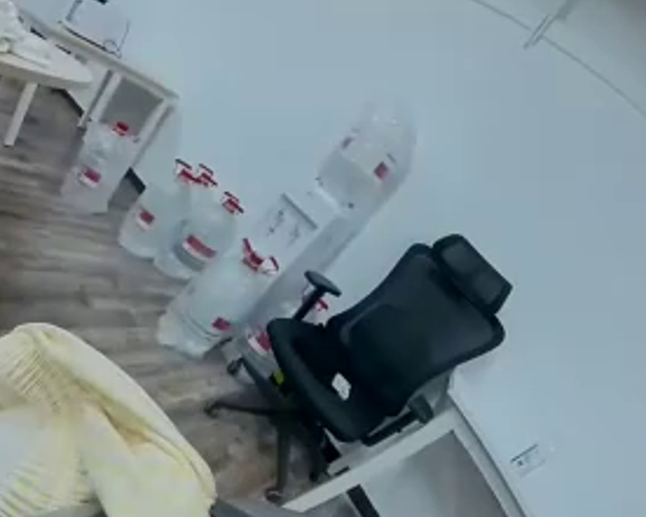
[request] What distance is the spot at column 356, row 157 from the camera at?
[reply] 1.8 meters.
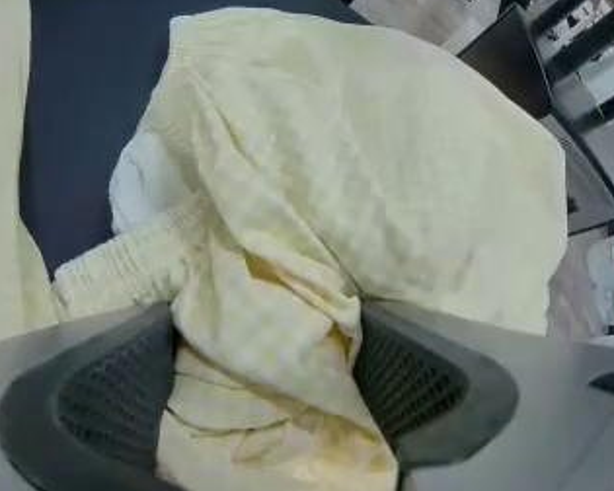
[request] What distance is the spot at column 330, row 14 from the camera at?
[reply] 0.2 meters.
